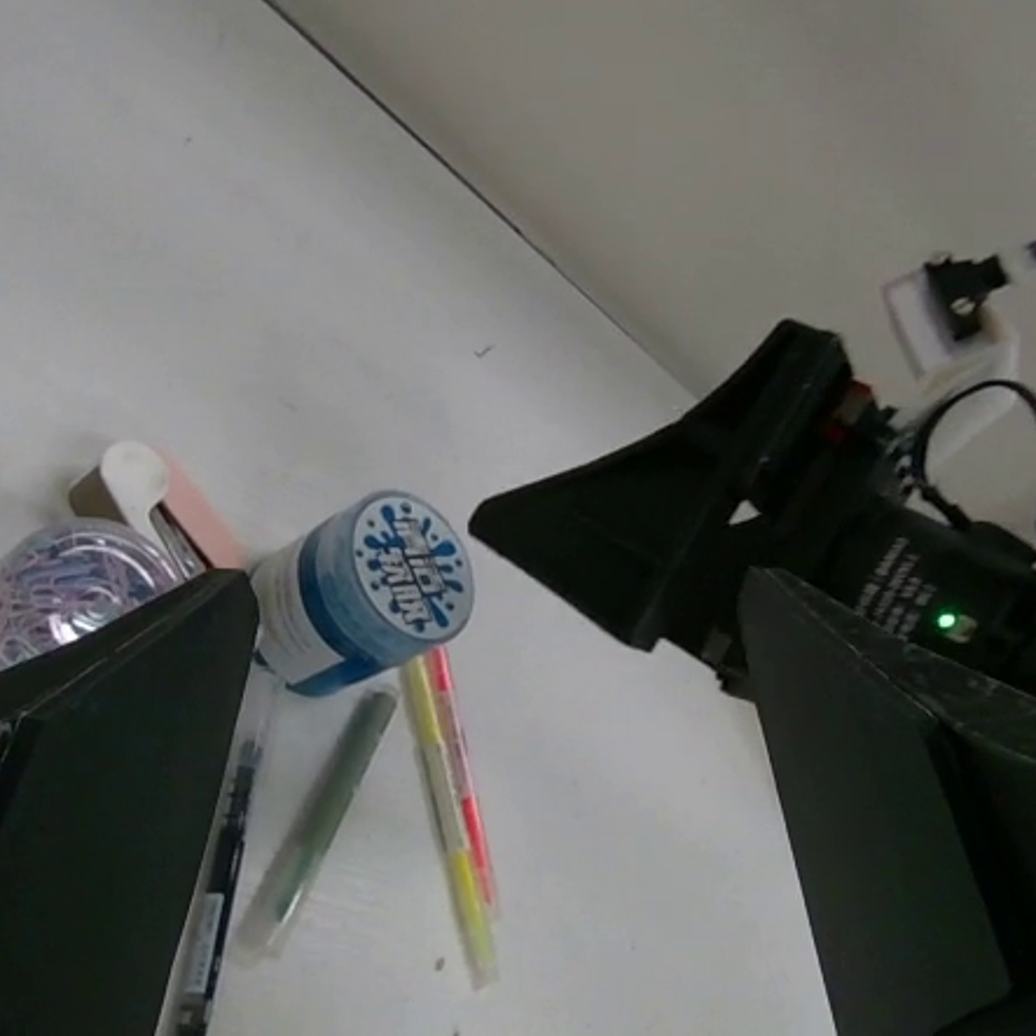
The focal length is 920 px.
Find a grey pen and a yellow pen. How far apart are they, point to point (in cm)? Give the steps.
Grey pen: pixel (281, 894), depth ≈ 32.4 cm
Yellow pen: pixel (473, 920), depth ≈ 38.0 cm
Offset in the image plane ≈ 7.4 cm
Depth offset = 38.0 − 32.4 = 5.6 cm
Distance = √(offset in the image plane² + depth offset²) = √(7.4² + 5.6²) = 9.3 cm
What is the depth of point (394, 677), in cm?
41.1
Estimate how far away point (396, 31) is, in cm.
58.5
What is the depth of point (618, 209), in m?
0.678
